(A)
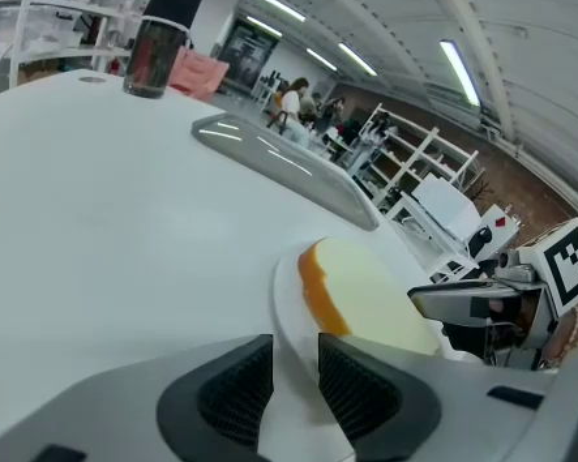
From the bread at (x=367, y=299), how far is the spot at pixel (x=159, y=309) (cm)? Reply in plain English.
Straight line: 13.9 cm.
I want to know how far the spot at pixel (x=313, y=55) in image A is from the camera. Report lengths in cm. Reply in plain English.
About 486.9 cm from the camera.
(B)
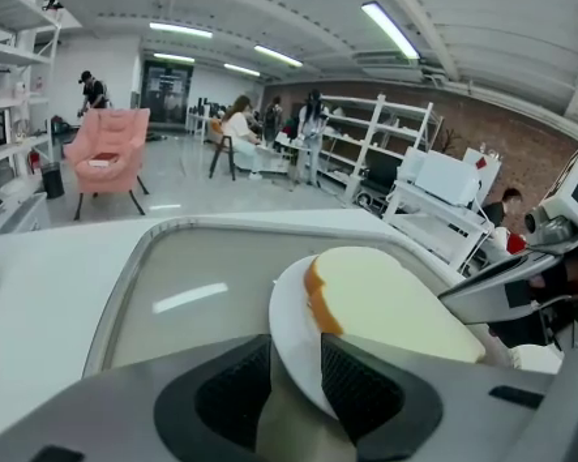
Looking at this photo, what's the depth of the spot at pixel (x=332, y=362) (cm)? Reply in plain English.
The spot at pixel (x=332, y=362) sits about 8.5 cm away.
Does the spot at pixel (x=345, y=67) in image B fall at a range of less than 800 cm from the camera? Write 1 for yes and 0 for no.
1
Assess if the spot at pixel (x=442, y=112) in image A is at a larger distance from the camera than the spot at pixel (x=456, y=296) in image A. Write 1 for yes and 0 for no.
1
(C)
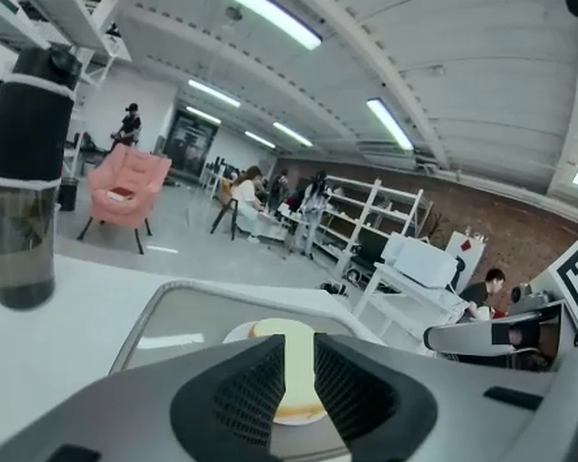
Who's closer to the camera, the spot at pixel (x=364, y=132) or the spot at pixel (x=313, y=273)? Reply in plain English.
The nearer one is the spot at pixel (x=313, y=273).
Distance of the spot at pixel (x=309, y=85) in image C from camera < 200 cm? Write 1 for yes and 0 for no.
0
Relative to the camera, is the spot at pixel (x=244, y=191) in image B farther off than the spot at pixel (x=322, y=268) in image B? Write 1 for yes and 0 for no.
1
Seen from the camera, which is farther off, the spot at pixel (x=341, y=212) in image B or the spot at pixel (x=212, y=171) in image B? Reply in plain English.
It's the spot at pixel (x=212, y=171) in image B.
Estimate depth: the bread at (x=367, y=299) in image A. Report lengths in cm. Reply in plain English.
About 14.0 cm from the camera.
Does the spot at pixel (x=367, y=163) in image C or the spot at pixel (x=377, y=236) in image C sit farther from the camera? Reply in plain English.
The spot at pixel (x=367, y=163) in image C, I'd say.
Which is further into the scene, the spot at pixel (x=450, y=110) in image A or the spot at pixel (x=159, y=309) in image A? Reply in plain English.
The more distant is the spot at pixel (x=450, y=110) in image A.
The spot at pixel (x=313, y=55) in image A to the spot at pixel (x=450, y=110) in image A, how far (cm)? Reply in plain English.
They're about 432.9 cm apart.
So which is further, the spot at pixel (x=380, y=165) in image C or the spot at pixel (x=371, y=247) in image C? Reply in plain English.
That's the spot at pixel (x=380, y=165) in image C.
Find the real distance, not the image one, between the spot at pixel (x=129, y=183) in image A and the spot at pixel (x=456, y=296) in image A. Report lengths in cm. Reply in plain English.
That's roughly 31.4 cm.
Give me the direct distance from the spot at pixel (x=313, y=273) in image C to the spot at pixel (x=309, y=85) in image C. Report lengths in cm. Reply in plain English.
About 331.0 cm apart.
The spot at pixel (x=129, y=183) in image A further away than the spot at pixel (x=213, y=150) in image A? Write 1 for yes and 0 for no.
0
